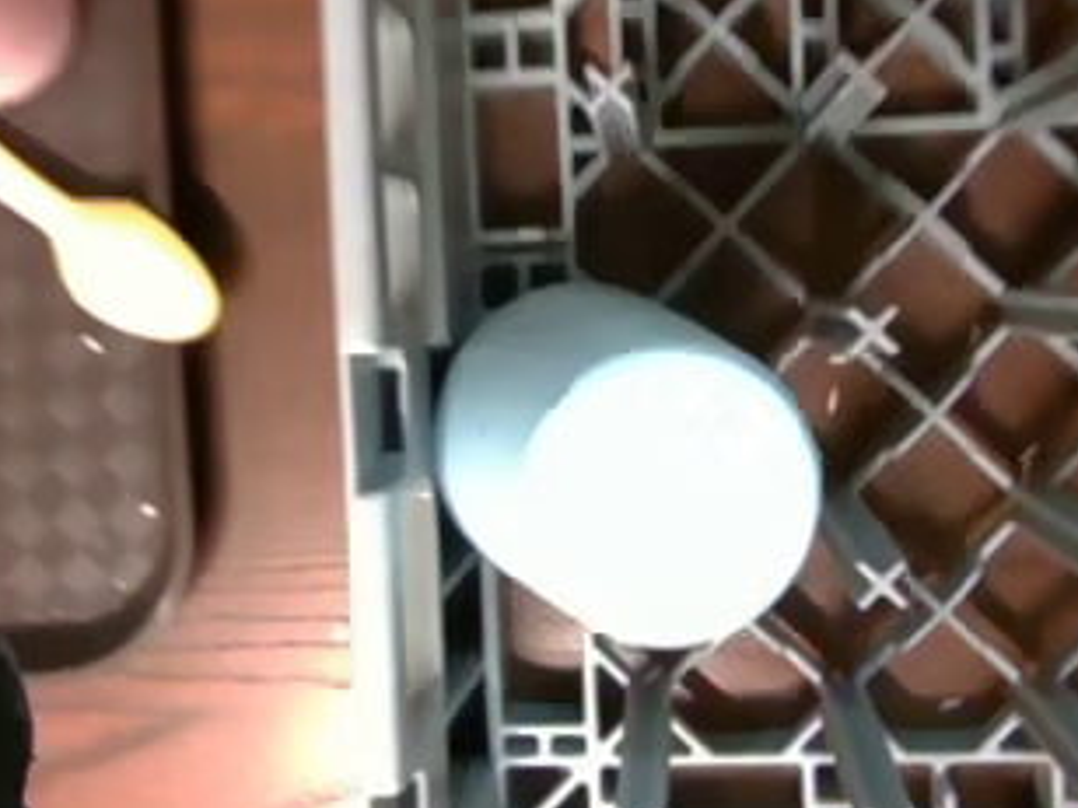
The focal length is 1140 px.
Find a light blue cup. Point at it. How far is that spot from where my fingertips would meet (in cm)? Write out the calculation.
Where the fingertips would meet: at (560, 723), depth ~ 9.5 cm
Light blue cup: at (624, 445), depth ~ 20.6 cm
Ahead = object depth - fingertip depth = 20.6 - 9.5 = 11.1 cm
Right of the fingertips ~ 1.1 cm
Down from the fingertips ~ -1.0 cm
Straight-line distance = sqrt(ahead**2 + right**2 + down**2) = sqrt(11.1**2 + 1.1**2 + (-1.0)**2) = 11.2 cm
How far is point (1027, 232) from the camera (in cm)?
31.6
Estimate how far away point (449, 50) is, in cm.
30.6
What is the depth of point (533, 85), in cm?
32.1
